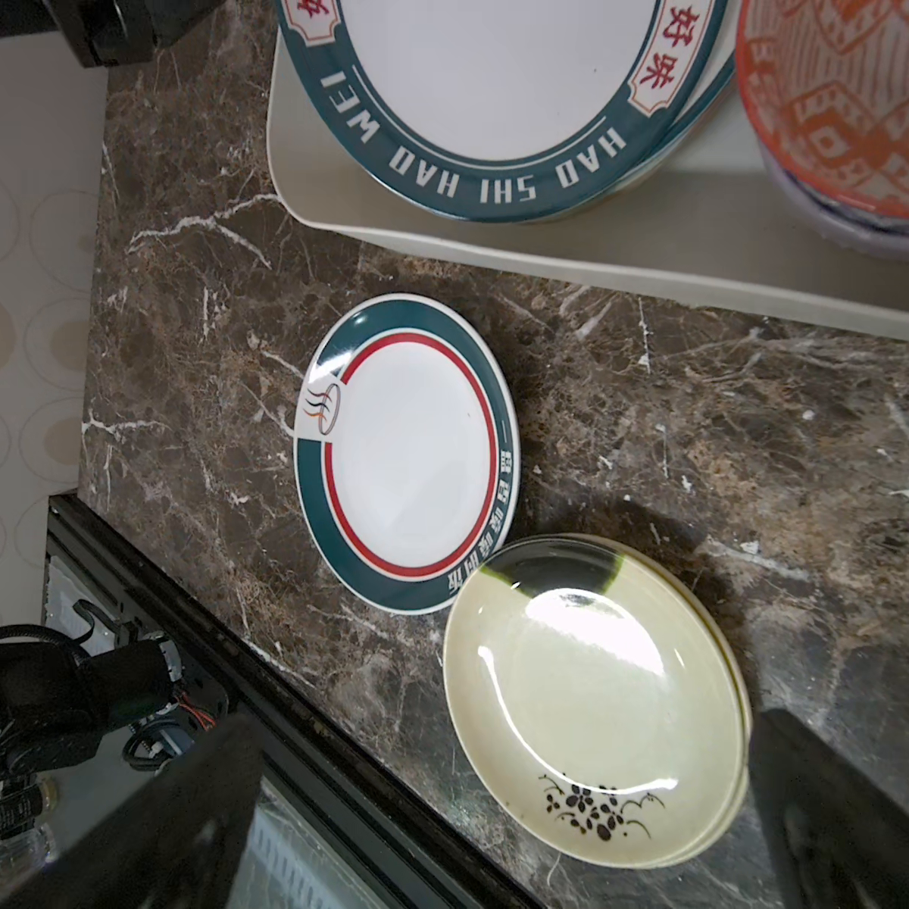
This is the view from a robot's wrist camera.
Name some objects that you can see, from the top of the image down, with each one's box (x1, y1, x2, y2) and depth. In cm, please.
- green rimmed white plate: [277, 0, 726, 222], 22.8 cm
- green rimmed white plate: [611, 0, 743, 194], 19.6 cm
- green rimmed white plate: [294, 294, 520, 614], 32.7 cm
- cream plate: [443, 537, 746, 867], 26.4 cm

